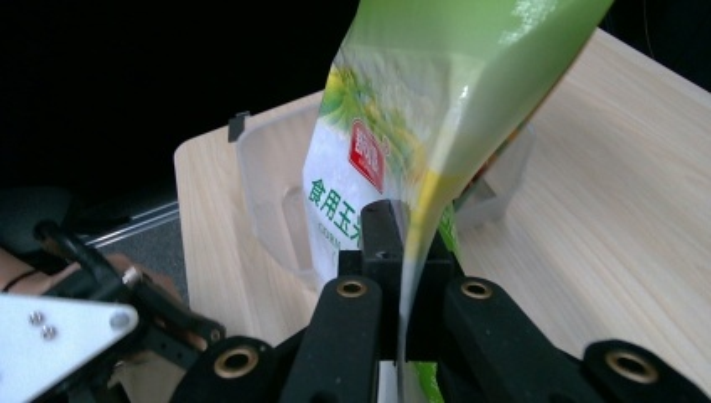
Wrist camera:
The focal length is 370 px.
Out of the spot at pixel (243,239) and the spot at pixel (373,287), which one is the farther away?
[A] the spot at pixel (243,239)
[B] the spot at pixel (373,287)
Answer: [A] the spot at pixel (243,239)
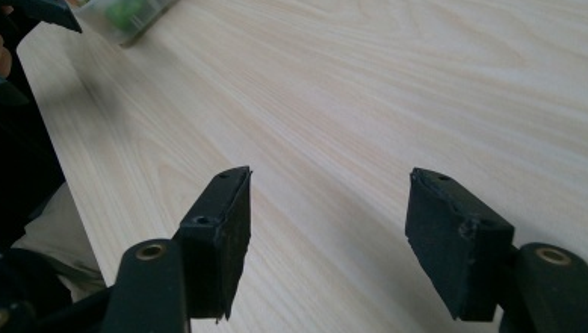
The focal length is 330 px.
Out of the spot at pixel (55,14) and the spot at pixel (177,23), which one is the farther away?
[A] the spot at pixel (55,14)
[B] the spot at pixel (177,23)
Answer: [B] the spot at pixel (177,23)
